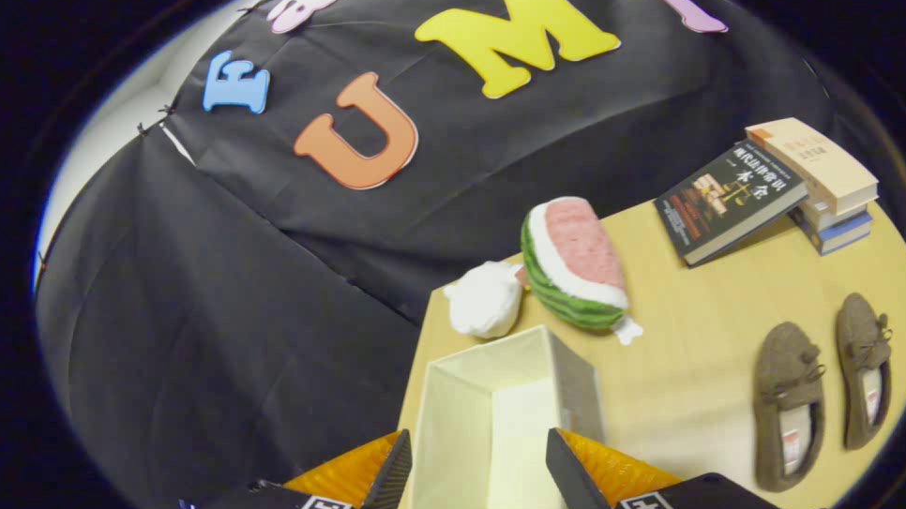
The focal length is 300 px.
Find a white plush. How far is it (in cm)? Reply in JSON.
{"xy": [485, 299], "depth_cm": 56.1}
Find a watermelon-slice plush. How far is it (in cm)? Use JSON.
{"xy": [576, 266], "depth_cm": 43.0}
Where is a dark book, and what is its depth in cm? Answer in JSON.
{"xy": [726, 201], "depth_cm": 34.4}
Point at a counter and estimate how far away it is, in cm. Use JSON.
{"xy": [702, 369], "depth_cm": 32.0}
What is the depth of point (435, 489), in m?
0.301
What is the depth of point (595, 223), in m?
0.505
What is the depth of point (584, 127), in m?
0.550
